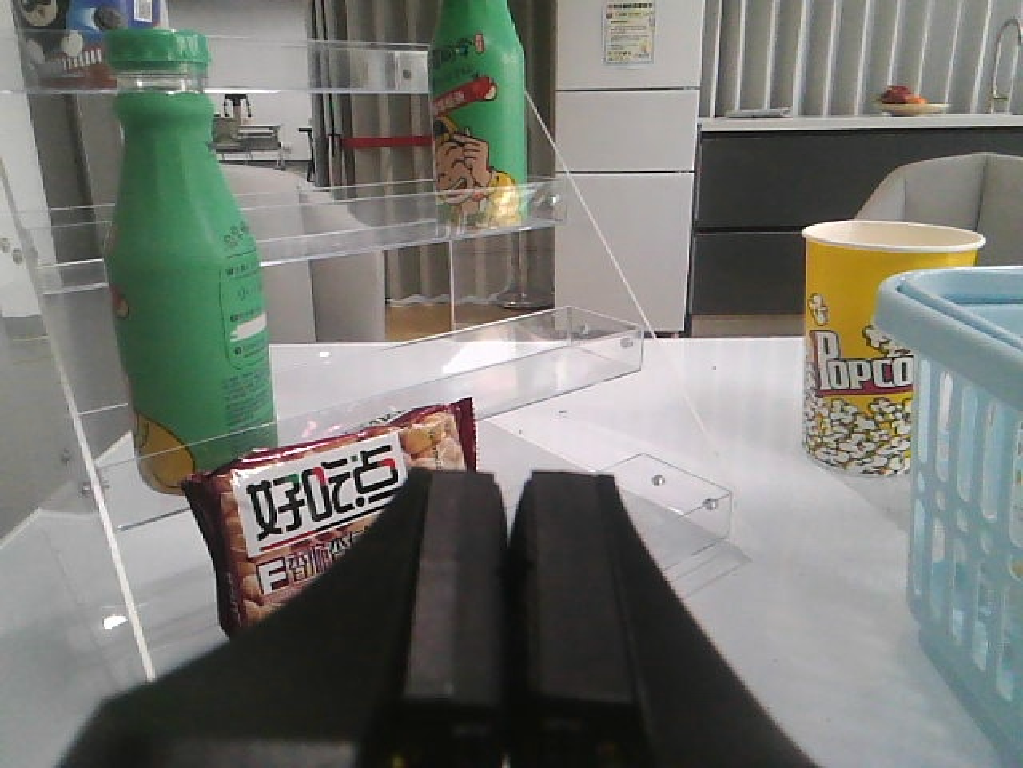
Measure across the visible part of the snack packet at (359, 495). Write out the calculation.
Actual span ≈ 14.1 cm
Opposite edges: (211, 554), (475, 450)
Span in pixels = sqrt((475 - 211)^2 + (554 - 450)^2) = 284 px
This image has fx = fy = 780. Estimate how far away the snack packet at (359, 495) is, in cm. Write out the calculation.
Depth = focal length * actual span / span in pixels = 780 * 14.1 / 284 = 38.7 cm
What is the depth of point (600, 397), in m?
0.741
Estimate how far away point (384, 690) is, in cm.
6.4
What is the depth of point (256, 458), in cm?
35.6
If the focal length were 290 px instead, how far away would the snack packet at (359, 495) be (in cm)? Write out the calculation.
Depth = focal length * actual span / span in pixels = 290 * 14.1 / 284 = 14.4 cm
